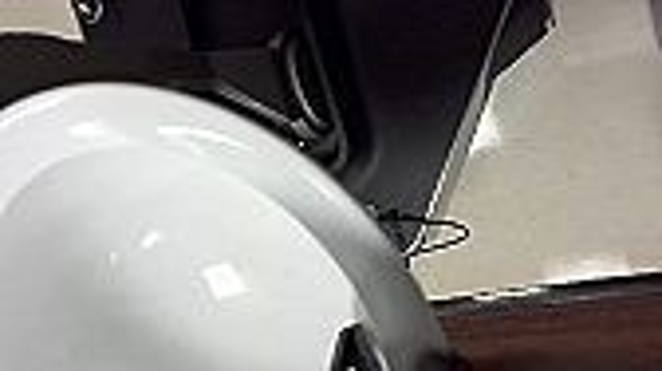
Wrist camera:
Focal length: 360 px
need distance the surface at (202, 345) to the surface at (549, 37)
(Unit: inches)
27.3

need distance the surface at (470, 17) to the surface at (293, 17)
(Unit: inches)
8.7

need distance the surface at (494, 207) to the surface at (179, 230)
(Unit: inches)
27.1

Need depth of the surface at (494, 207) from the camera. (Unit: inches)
28.2

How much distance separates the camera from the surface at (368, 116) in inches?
16.2

